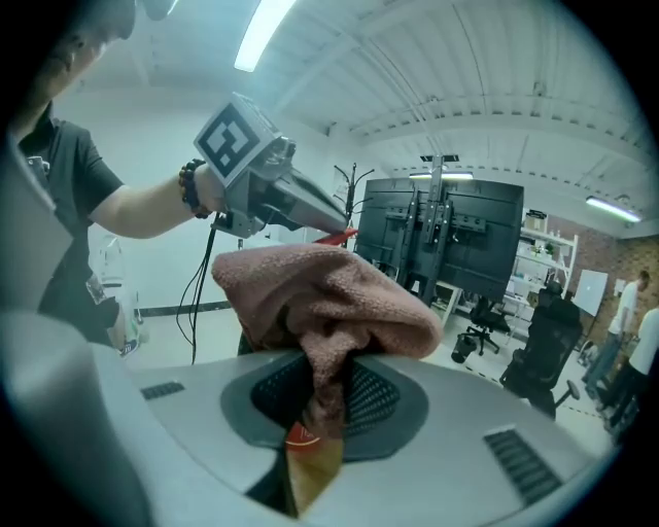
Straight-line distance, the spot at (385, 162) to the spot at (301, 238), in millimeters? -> Best guess: 3051 millimetres.
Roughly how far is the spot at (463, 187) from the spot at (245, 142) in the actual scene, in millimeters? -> That's roughly 1200 millimetres.
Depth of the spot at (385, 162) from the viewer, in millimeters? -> 3194 millimetres, roughly.
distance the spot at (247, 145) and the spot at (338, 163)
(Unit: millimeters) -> About 2659 millimetres, straight-line.
